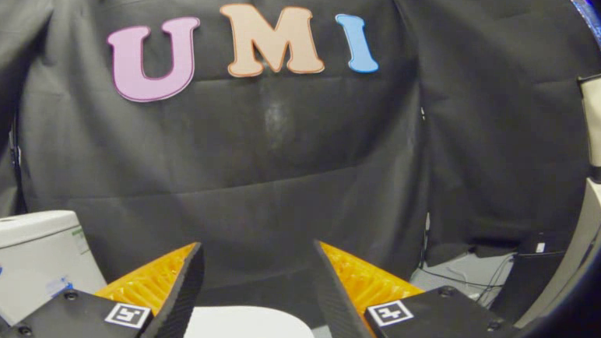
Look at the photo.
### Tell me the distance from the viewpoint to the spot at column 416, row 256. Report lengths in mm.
roughly 1024 mm

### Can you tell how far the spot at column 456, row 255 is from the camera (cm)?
roughly 103.6 cm

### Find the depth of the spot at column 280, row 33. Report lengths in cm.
roughly 72.0 cm

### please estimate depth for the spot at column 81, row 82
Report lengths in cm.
roughly 51.5 cm

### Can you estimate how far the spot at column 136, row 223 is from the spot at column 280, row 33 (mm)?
roughly 807 mm

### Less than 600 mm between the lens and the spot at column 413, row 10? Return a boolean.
false

